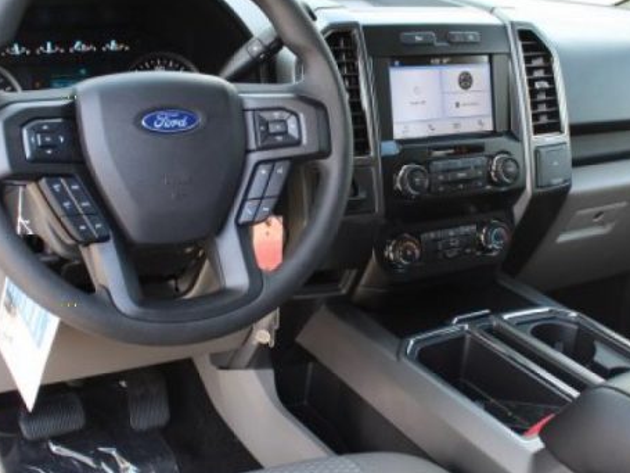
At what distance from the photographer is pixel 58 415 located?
215cm

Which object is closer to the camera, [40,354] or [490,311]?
[40,354]

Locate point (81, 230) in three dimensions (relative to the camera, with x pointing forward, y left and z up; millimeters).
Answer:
(1222, 307, 7)

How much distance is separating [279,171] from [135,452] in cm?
113

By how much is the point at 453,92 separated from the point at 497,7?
31 cm

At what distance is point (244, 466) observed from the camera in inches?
86.0

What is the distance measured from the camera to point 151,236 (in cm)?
126

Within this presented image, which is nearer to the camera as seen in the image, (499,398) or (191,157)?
(191,157)

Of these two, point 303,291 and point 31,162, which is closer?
point 31,162

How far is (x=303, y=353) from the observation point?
216cm

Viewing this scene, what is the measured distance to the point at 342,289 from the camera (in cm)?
202

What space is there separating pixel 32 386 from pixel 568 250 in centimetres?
149

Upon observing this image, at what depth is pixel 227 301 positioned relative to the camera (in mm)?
1274

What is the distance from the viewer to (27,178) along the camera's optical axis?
3.92 feet

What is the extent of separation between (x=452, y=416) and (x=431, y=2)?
1.11 m

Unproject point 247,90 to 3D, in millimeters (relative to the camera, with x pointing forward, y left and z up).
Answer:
(1352, 99, 212)

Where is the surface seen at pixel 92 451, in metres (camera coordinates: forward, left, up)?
(2.18, 0.52, -0.50)

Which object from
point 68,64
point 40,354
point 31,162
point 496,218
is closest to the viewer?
point 31,162

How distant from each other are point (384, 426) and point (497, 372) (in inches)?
10.0

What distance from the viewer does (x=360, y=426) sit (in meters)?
1.96

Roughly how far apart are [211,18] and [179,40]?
0.33 ft

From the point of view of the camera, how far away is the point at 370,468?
1.37 meters

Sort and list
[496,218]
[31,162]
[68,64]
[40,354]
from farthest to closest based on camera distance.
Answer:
[496,218] → [68,64] → [40,354] → [31,162]
